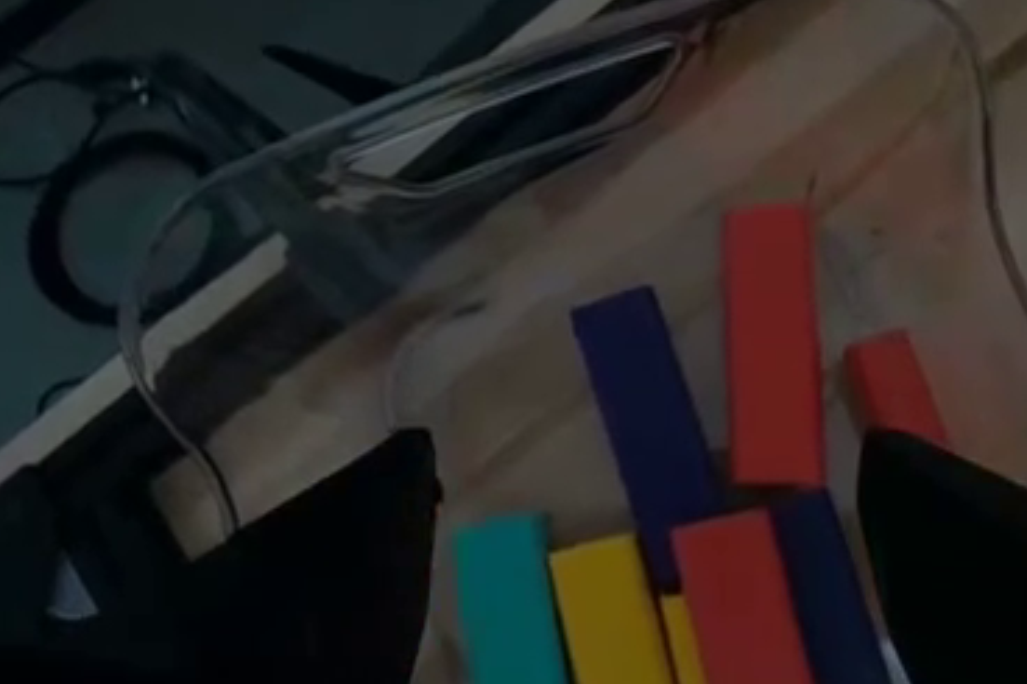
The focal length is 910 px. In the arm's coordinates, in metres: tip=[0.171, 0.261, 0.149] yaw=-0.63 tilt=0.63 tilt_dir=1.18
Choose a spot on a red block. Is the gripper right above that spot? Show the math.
Red block: at (726, 548)
Going straight down, the gripper lands at: (707, 517)
Offset right in the image ≈ 0.004 m
Offset up in the image ≈ -0.008 m
Image right, in the arm's axes = (cos(yaw), sin(yaw)) = (cos(-0.63), sin(-0.63)) = (0.808, -0.589)
Image up, in the arm's axes = (-sin(yaw), cos(yaw)) = (0.589, 0.808)
Move = offset right · image right + offset up · image up = 0.004 · (0.808, -0.589) + (-0.008) · (0.589, 0.808) = (-0.001, -0.009) m
New position = tip + move = (0.171, 0.261) + (-0.001, -0.009) = (0.170, 0.252) m
Length of the move = √((-0.001)² + (-0.009)²) = 0.009 m
Lined up (within 0.02 m)? 0.009 < 0.02, so yes
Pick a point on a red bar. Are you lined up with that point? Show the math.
Red bar: at (771, 277)
Going straight down, the gripper lands at: (707, 517)
Offset right in the image ≈ 0.019 m
Offset up in the image ≈ 0.062 m
Image right, in the arm's axes = (cos(yaw), sin(yaw)) = (cos(-0.63), sin(-0.63)) = (0.808, -0.589)
Image up, in the arm's axes = (-sin(yaw), cos(yaw)) = (0.589, 0.808)
Move = offset right · image right + offset up · image up = 0.019 · (0.808, -0.589) + 0.062 · (0.589, 0.808) = (0.052, 0.039) m
New position = tip + move = (0.171, 0.261) + (0.052, 0.039) = (0.223, 0.300) m
Length of the move = √(0.052² + 0.039²) = 0.065 m
Lined up (within 0.02 m)? 0.065 ≥ 0.02, so no
